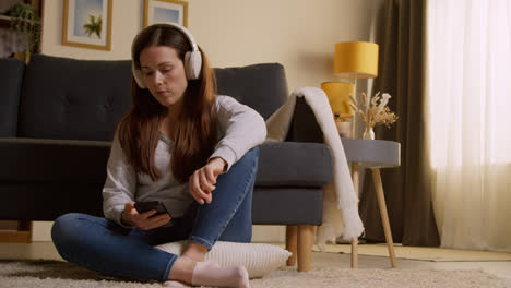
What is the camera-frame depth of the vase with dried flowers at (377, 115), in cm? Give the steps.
Opposite edges: (360, 96), (374, 137)
True span across the line of sight ≈ 20.4 cm
Apparent span = √((374 - 360)² + (137 - 96)²) = 43 px
Focal length ≈ 550 px
Depth = focal length × true span / apparent span = 550 × 20.4 / 43 = 260.9 cm
